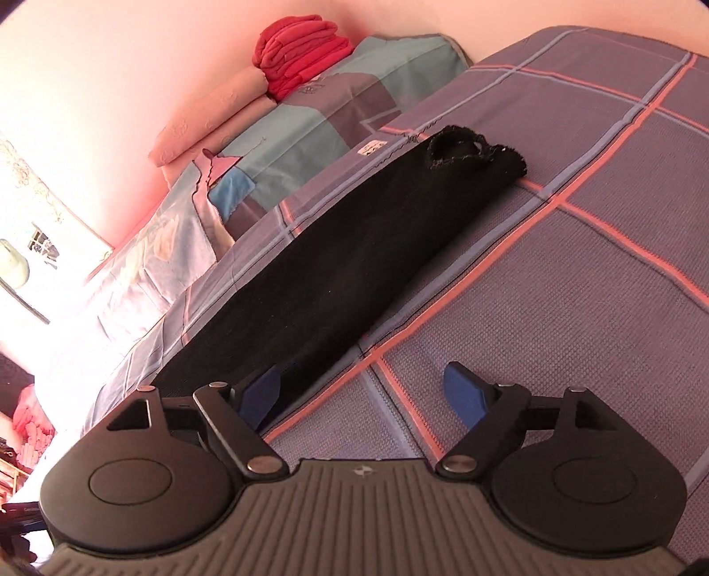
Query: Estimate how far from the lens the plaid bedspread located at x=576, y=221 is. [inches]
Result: approx. 6.2 inches
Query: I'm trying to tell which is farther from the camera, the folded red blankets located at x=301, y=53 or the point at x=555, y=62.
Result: the folded red blankets located at x=301, y=53
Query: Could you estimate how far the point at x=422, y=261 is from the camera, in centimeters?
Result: approx. 19.8 centimeters
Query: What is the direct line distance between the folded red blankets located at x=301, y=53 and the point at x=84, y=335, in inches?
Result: approx. 45.4 inches
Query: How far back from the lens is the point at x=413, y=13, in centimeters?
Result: approx. 68.9 centimeters
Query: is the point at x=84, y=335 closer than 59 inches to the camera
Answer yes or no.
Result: yes
